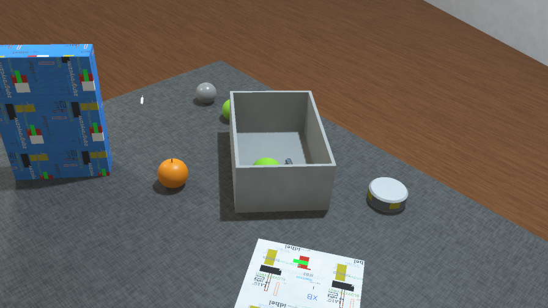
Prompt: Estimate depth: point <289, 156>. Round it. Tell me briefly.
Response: Somewhere near 120 centimeters.

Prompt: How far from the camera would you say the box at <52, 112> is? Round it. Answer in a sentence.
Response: It's roughly 99 centimeters from the lens.

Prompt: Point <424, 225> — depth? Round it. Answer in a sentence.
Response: The camera is 104 centimeters from point <424, 225>.

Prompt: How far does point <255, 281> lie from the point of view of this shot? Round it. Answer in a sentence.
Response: Point <255, 281> sits about 89 centimeters away.

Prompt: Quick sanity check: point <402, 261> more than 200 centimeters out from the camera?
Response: no

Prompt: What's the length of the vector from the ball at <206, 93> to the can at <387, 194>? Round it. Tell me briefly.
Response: About 57 centimeters apart.

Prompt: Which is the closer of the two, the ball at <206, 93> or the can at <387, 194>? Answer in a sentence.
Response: It looks like the can is nearer.

